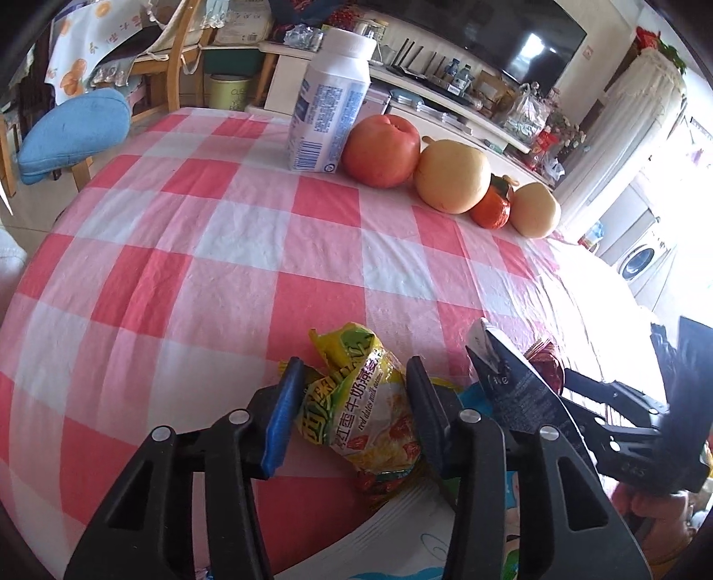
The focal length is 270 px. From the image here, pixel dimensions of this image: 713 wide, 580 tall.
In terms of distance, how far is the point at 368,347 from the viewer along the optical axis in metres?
0.113

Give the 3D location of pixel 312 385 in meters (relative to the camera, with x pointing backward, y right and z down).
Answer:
(-0.112, -0.020, 0.039)

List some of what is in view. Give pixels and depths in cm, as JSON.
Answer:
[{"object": "checked tablecloth", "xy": [250, 268], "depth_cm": 15.7}]

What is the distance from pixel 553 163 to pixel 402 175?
1629mm

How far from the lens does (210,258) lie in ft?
0.492

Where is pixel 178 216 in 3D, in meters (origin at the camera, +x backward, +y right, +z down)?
(-0.158, -0.127, -0.055)

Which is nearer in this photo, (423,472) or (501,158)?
(423,472)

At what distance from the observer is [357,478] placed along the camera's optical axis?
110 mm

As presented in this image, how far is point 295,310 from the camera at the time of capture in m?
0.152

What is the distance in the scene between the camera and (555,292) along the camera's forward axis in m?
0.288

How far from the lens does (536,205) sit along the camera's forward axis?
0.973 feet

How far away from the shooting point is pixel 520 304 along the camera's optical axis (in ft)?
0.780

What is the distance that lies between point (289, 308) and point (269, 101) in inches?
50.38

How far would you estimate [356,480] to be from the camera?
111mm

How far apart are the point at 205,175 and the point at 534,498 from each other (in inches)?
10.83

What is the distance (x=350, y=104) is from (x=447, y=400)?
0.217 meters

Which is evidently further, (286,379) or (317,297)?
(317,297)

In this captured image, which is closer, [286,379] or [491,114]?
[286,379]
